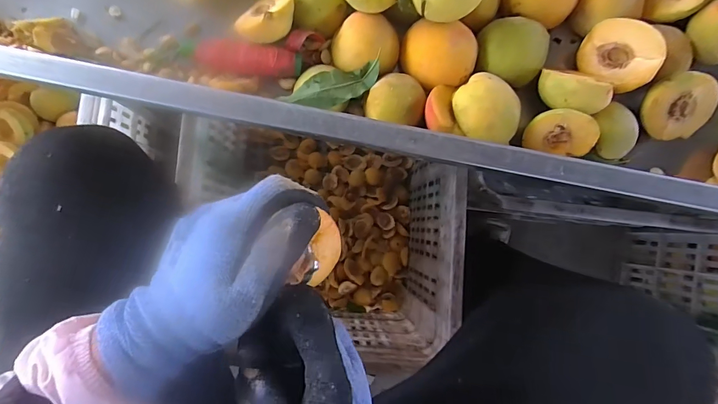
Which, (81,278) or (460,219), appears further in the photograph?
(460,219)

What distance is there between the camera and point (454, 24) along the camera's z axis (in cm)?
32.0

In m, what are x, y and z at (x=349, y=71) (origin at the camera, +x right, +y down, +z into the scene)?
(-0.009, -0.117, 0.340)

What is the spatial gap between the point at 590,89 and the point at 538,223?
0.51m

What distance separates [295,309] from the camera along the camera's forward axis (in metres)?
0.22

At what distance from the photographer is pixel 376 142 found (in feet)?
0.99

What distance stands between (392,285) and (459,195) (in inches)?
10.90

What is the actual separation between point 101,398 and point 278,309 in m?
0.10

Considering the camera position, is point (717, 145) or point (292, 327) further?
point (717, 145)

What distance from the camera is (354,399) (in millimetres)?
219

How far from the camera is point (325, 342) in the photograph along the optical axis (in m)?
0.22

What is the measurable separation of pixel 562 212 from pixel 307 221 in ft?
1.38

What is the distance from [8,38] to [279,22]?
0.797ft

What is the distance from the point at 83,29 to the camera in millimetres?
342

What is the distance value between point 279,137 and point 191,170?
278 millimetres

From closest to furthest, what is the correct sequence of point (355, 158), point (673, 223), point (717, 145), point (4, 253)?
point (4, 253)
point (717, 145)
point (673, 223)
point (355, 158)

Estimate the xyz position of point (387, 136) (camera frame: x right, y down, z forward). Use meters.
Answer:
(0.022, -0.052, 0.301)

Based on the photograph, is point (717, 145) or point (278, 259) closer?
point (278, 259)

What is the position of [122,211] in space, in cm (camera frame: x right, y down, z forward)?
(-21.4, 0.9, 33.3)

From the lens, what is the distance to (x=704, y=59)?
1.205 ft

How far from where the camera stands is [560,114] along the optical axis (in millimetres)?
327

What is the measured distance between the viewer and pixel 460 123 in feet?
1.08

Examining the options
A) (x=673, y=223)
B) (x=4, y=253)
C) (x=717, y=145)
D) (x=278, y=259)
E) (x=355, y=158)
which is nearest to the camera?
(x=278, y=259)
